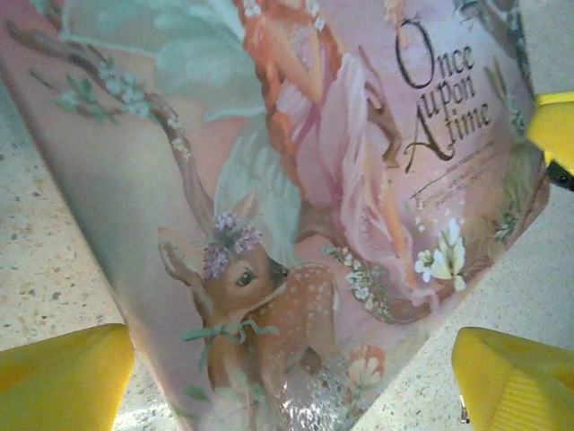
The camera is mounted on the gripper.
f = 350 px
**Where along the depth axis is the point at (x=95, y=216), counting from the camera? I need it in centimeters.**
7.9 cm

**If you measured from the camera, would the point at (x=332, y=365) or the point at (x=559, y=310) be closer?**
the point at (x=332, y=365)

**Estimate the true distance between the point at (x=334, y=81) and the point at (x=559, y=310). I need it in centimeters.**
50.9 cm

**What's the range from the camera to the point at (x=75, y=278)? I need it in centimeters.**
14.4 cm

